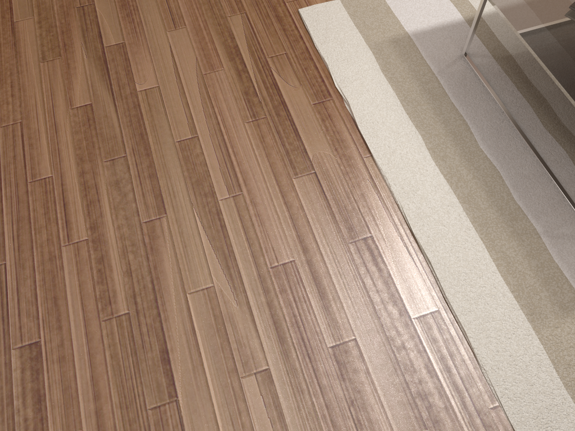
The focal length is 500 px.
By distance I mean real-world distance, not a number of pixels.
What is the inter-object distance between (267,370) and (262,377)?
0.02m

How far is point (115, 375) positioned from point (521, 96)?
1.65 metres

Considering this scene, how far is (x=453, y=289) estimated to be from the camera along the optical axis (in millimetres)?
1462

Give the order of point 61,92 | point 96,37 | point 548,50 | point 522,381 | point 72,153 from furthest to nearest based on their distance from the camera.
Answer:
point 96,37 → point 61,92 → point 72,153 → point 548,50 → point 522,381

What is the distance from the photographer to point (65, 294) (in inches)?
59.1

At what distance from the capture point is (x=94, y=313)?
147 centimetres

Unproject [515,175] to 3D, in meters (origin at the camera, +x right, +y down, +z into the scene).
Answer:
(0.76, -0.13, 1.65)

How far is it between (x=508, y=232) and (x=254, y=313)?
82 centimetres

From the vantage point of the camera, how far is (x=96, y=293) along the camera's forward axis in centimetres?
150

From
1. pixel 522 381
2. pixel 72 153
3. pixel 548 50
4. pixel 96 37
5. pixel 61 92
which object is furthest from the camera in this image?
pixel 96 37

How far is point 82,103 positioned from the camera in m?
1.87

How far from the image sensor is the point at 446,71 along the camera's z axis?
6.19 ft

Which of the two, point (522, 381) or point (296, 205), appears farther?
point (296, 205)

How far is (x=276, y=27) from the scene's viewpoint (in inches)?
80.6

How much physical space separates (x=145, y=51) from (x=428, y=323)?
149cm

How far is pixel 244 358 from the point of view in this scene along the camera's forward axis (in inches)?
54.8

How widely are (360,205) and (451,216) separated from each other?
0.94ft

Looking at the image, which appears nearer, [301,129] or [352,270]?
[352,270]

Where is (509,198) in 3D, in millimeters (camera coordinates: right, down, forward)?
(719, -55, 1612)

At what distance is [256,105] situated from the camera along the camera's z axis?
1844 mm

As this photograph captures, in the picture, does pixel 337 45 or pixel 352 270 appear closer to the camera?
pixel 352 270

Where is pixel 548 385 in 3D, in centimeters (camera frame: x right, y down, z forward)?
(70, 45, 133)

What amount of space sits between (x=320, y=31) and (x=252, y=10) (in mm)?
316
